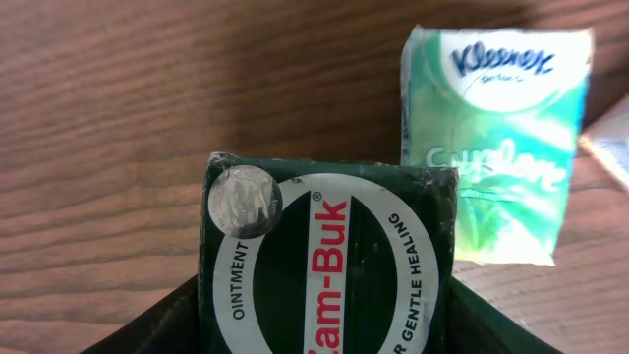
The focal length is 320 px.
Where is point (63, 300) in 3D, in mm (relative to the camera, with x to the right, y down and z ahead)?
(-127, 62, 158)

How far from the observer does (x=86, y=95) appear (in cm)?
14.2

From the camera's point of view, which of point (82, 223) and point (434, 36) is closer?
point (434, 36)

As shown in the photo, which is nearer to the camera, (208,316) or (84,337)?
(208,316)

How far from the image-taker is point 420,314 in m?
0.076

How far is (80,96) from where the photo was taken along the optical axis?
142 millimetres

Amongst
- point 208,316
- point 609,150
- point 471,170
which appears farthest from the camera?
point 609,150

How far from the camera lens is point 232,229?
0.077 m

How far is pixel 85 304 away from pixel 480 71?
199mm

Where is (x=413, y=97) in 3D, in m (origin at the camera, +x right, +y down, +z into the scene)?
(0.030, -0.025, 0.100)

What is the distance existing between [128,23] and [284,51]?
70 mm

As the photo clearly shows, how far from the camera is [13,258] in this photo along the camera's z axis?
15.8cm

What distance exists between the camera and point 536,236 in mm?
100

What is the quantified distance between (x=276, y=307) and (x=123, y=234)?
0.110 metres

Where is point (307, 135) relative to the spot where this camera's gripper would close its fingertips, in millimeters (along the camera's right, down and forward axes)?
(-3, -51, 37)

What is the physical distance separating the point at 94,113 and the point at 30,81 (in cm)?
3.4

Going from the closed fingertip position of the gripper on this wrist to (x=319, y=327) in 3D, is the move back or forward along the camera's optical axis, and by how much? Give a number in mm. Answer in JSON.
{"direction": "back", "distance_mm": 19}

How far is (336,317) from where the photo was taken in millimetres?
76

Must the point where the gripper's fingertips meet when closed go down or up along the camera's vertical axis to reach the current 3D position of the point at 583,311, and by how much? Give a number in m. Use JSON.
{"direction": "down", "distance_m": 0.021}

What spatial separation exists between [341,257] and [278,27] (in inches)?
3.83

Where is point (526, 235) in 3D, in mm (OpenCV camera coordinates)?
(66, 18, 100)

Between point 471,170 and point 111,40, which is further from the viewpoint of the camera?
point 111,40

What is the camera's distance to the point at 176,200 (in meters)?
0.144

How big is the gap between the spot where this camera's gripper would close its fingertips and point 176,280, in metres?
0.086

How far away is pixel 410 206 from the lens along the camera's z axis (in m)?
0.077

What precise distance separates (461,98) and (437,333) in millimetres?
65

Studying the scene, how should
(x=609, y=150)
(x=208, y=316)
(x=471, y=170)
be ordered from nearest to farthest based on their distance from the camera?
(x=208, y=316)
(x=471, y=170)
(x=609, y=150)
